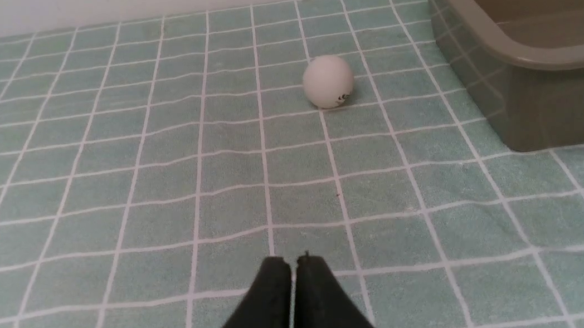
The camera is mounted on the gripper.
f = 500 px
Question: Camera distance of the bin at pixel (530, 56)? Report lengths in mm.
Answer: approx. 267 millimeters

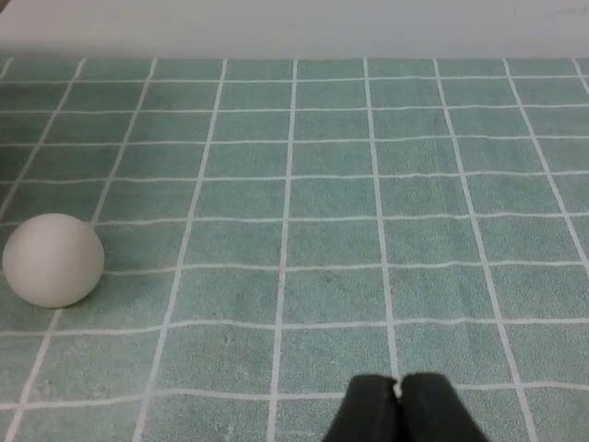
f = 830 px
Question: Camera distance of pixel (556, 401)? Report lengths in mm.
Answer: approx. 312 millimeters

